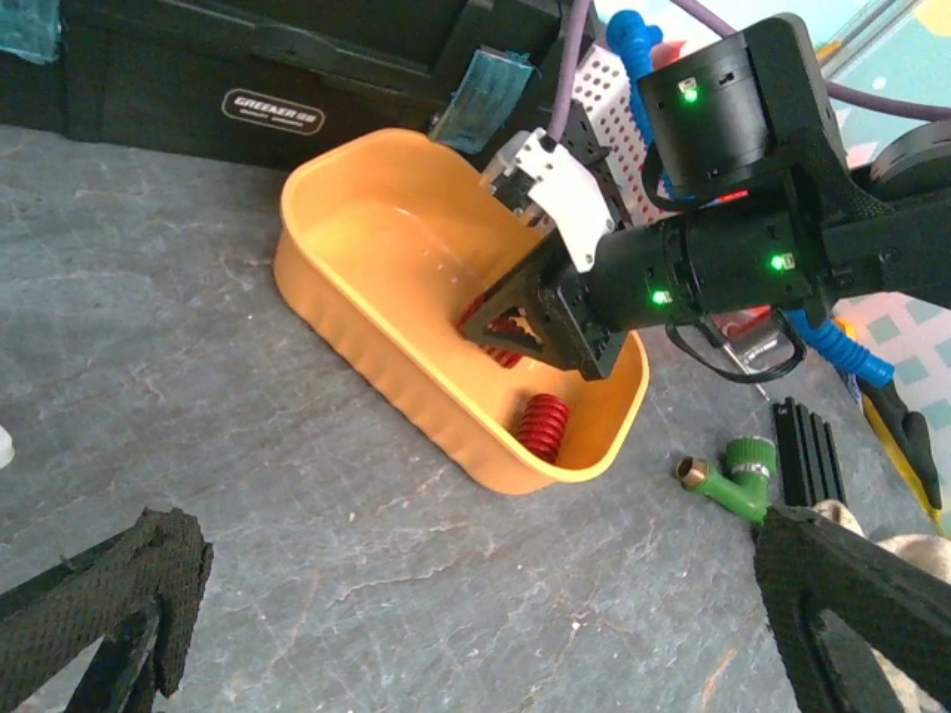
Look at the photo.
The separation between the fingertips and the red spring at pixel (543, 424) measures 0.28 m.
